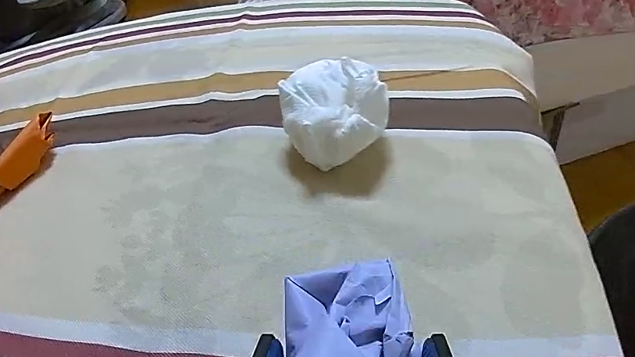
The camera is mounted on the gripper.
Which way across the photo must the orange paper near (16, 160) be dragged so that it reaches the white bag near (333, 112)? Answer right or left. right
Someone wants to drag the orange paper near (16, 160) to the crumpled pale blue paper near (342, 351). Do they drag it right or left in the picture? right
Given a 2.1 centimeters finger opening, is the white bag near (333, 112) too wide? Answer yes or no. yes
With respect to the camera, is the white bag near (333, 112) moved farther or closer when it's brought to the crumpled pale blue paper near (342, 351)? closer
